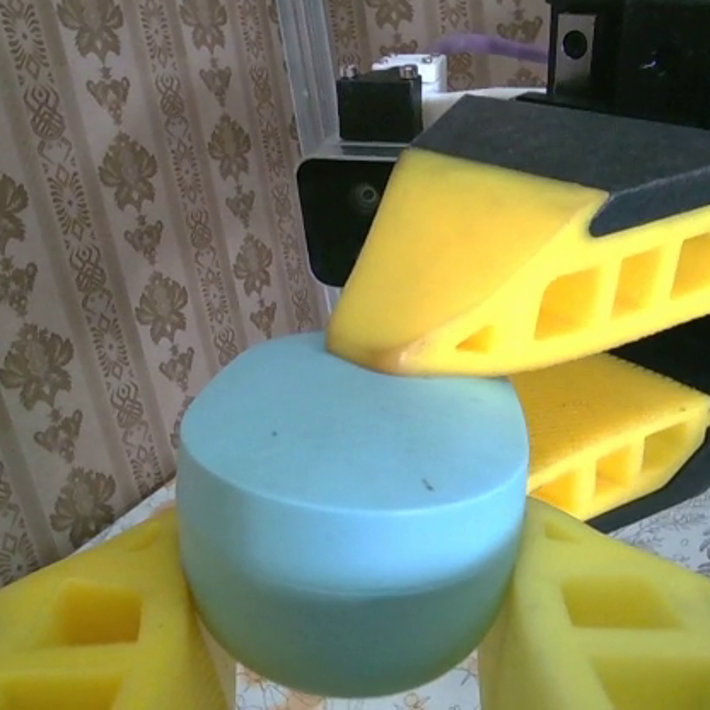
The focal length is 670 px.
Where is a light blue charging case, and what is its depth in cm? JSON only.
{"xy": [350, 495], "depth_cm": 6.3}
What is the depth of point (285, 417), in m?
0.075
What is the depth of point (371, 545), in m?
0.061
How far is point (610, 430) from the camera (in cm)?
10.8
